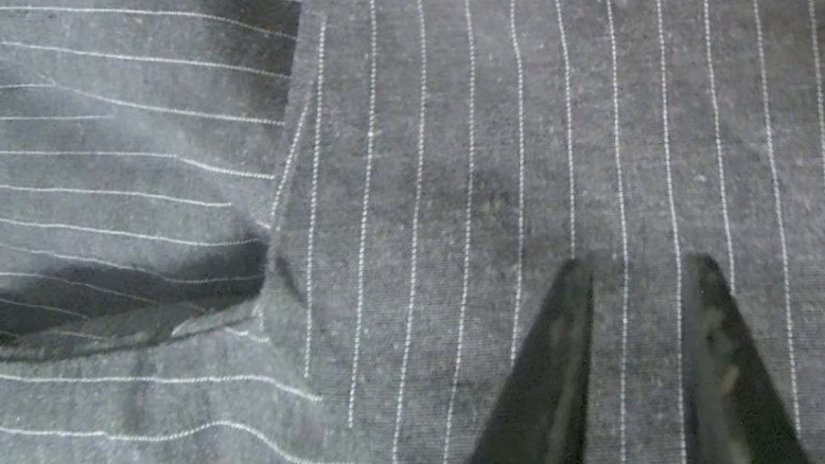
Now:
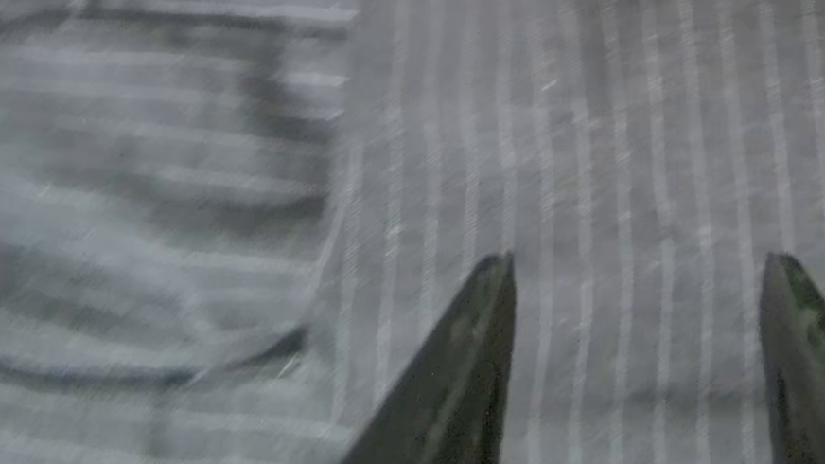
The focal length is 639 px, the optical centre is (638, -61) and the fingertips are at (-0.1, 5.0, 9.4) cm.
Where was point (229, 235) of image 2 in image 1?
[185, 137]
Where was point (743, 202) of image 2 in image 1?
[817, 92]
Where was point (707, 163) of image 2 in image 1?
[769, 45]
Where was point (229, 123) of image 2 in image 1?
[189, 2]
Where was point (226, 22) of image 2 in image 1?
out of view
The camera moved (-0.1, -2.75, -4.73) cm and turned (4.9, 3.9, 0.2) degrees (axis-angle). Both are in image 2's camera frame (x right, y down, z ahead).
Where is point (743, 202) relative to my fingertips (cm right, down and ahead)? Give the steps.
Match in image 1: (817, 92)
Lens distortion: small, but non-square pixels can throw off triangulation
Depth by eye ≈ 18.5 cm
Right of the camera ≈ 3.0 cm
Down from the camera ≈ 7.1 cm
From the fingertips = (right, down, depth) − fingertips = (3.0, 7.1, 18.5) − (-0.1, 5.0, 9.4) = (3.1, 2.1, 9.1) cm
If I closed now, would that point be between the fingertips? no
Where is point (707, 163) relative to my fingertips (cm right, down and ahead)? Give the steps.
Match in image 1: (769, 45)
Lens distortion: small, but non-square pixels can throw off triangulation
Depth by eye ≈ 18.9 cm
Right of the camera ≈ 2.0 cm
Down from the camera ≈ 6.2 cm
From the fingertips = (right, down, depth) − fingertips = (2.0, 6.2, 18.9) − (-0.1, 5.0, 9.4) = (2.1, 1.2, 9.5) cm
If I closed now, would that point be between the fingertips? no
